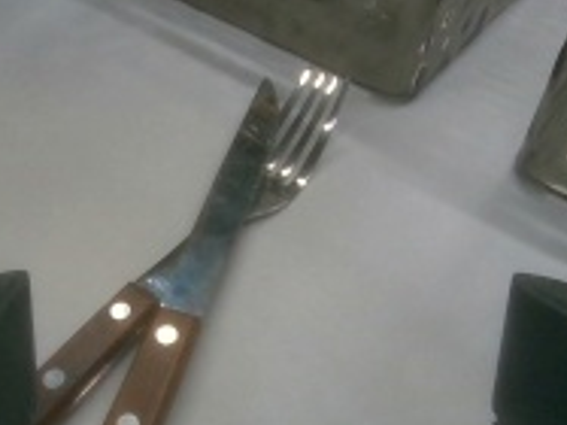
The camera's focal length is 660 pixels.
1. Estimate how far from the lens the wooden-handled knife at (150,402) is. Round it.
roughly 16 cm
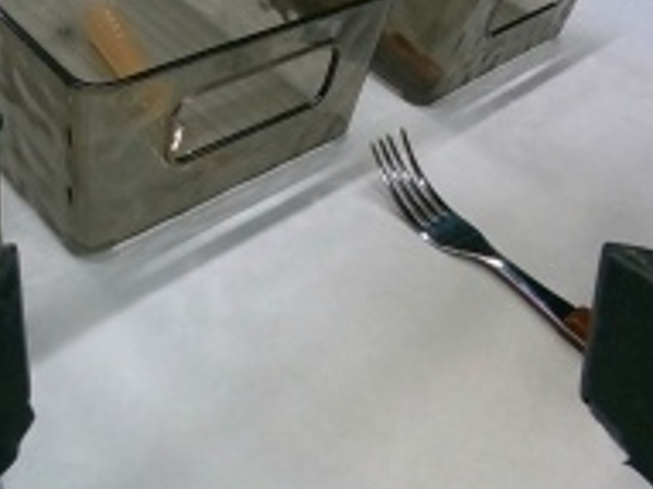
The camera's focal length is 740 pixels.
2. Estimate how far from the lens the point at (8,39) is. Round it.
roughly 23 cm
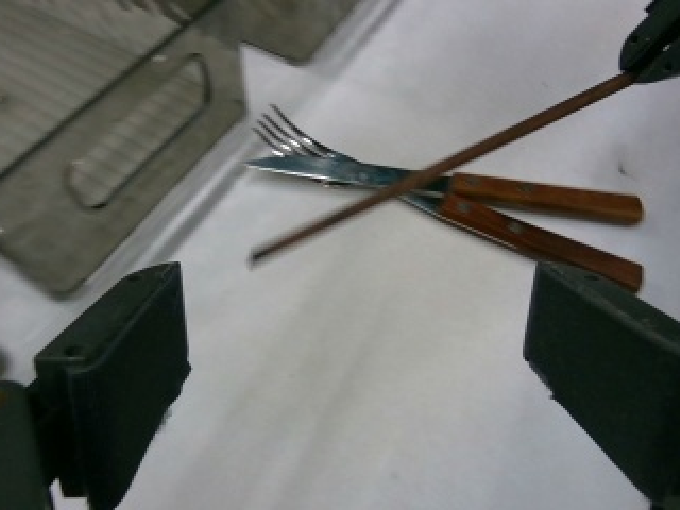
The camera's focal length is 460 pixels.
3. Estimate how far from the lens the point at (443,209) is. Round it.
roughly 23 cm
